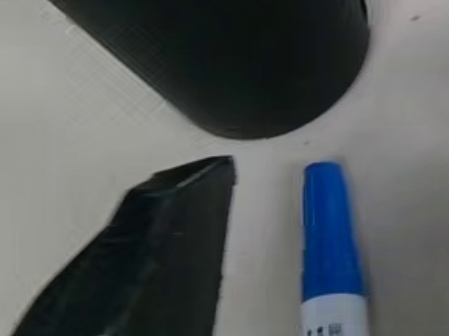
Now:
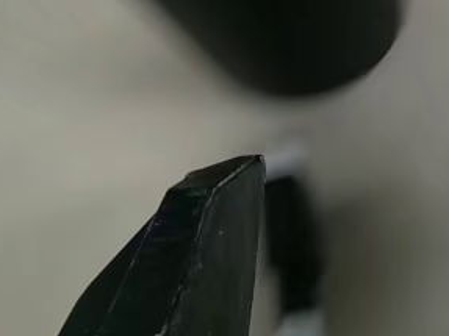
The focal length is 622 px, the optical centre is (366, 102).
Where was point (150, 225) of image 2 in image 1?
on the gripper
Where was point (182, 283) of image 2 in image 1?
on the gripper
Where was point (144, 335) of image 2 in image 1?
on the gripper
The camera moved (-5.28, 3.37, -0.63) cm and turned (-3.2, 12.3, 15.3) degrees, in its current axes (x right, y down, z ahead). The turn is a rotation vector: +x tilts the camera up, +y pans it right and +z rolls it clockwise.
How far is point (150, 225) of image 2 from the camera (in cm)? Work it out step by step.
Match in image 1: it moves with the camera, so can't triangulate
Depth ~ 7.2 cm
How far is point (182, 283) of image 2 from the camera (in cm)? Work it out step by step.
Match in image 1: it moves with the camera, so can't triangulate
Depth ~ 6.5 cm
